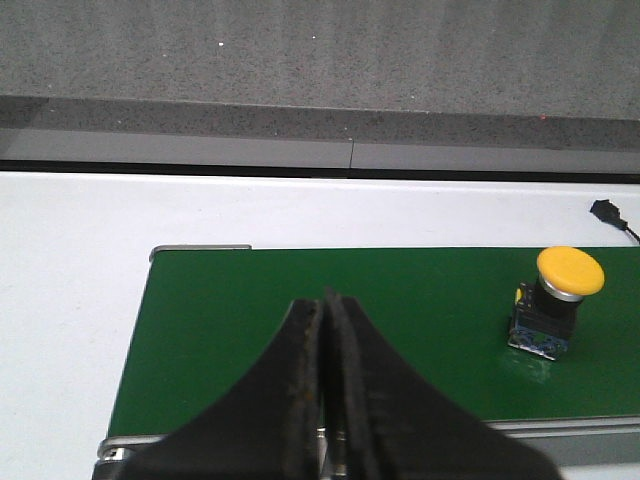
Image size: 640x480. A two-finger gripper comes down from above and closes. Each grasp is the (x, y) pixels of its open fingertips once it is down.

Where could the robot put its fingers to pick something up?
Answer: [[509, 275], [602, 323]]

